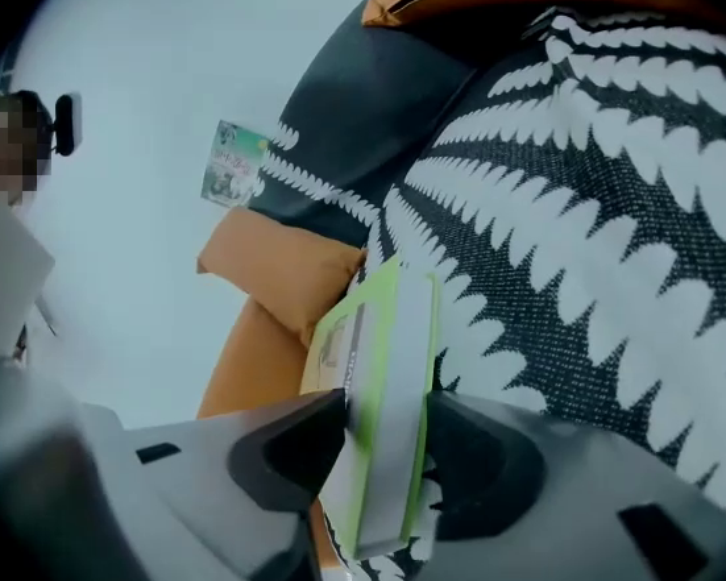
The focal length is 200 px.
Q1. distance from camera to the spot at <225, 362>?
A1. 11.4 in.

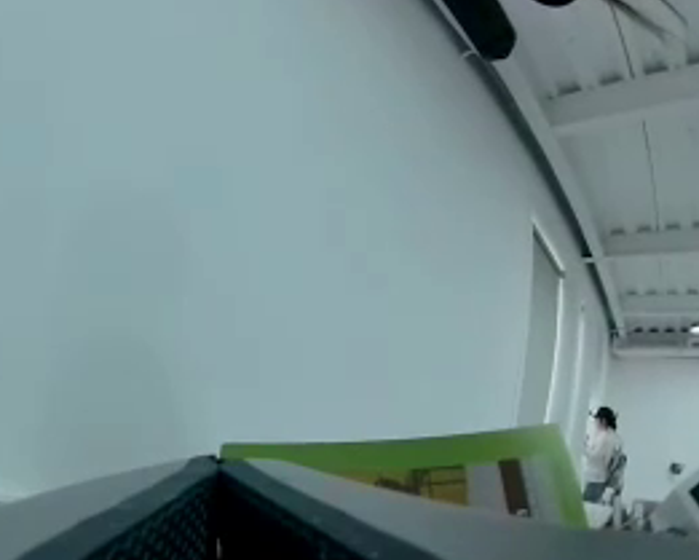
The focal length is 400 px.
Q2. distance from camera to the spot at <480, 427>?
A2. 67.9 in.

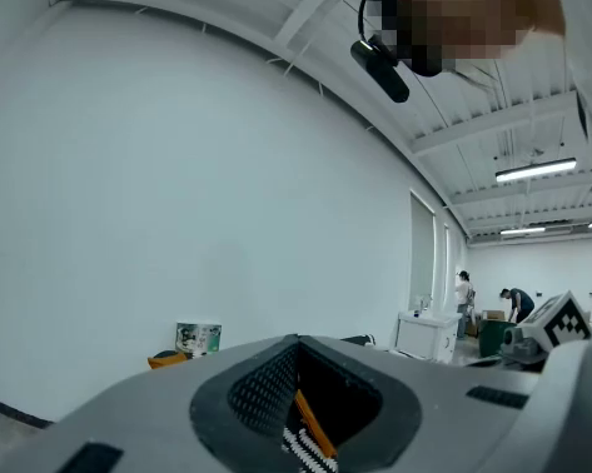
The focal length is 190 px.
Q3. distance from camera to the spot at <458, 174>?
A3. 98.8 in.

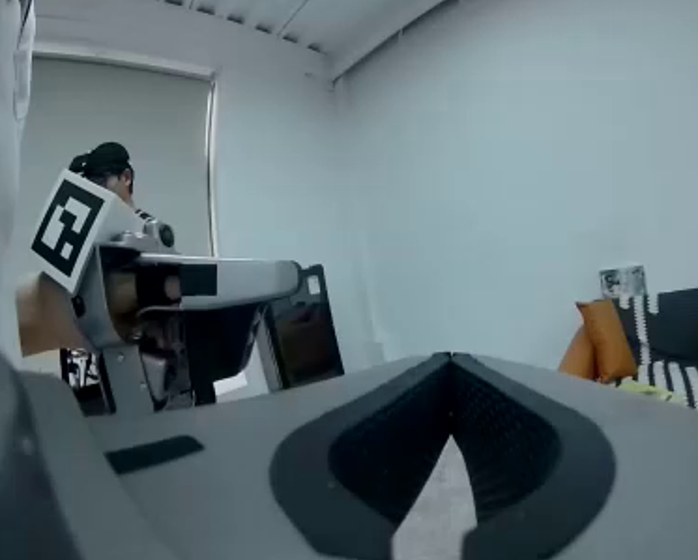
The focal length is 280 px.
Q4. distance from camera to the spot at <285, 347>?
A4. 65.9 in.

